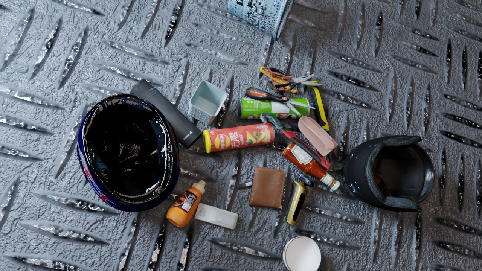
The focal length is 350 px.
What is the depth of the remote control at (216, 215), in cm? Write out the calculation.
Edges: (196, 210), (236, 222)
Actual span parallel to the image plane: about 12.4 cm
Span in the image = sqrt((236 - 196)^2 + (222 - 210)^2) = 42 px
Distance = focal length * actual span / span in the image = 350 * 12.4 / 42 = 103.3 cm
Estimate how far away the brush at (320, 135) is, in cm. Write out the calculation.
Edges: (299, 118), (331, 150)
Actual span parallel to the image plane: about 14.6 cm
Span in the image = sqrt((331 - 299)^2 + (150 - 118)^2) = 45 px
Distance = focal length * actual span / span in the image = 350 * 14.6 / 45 = 113.6 cm
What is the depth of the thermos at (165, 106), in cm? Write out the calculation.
Edges: (136, 83), (195, 141)
Actual span parallel to the image plane: about 25.2 cm
Span in the image = sqrt((195 - 136)^2 + (141 - 83)^2) = 83 px
Distance = focal length * actual span / span in the image = 350 * 25.2 / 83 = 106.3 cm
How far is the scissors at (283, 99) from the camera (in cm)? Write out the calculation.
Edges: (250, 87), (313, 109)
Actual span parallel to the image plane: about 21.5 cm
Span in the image = sqrt((313 - 250)^2 + (109 - 87)^2) = 67 px
Distance = focal length * actual span / span in the image = 350 * 21.5 / 67 = 112.3 cm
